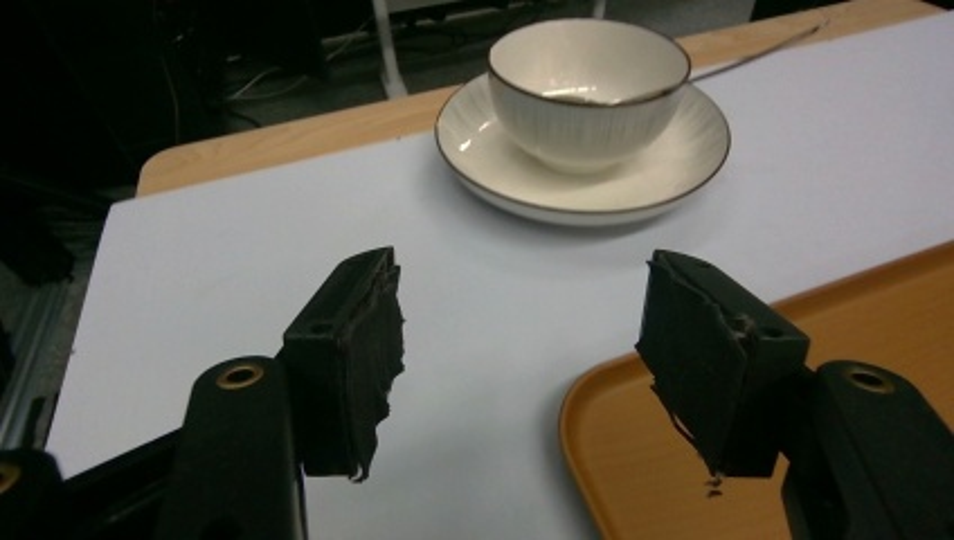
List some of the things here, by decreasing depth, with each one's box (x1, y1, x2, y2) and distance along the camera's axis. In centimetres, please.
- white bowl: [488, 18, 691, 173], 32.9 cm
- white saucer: [434, 74, 731, 227], 32.9 cm
- brown tray: [560, 243, 954, 540], 19.0 cm

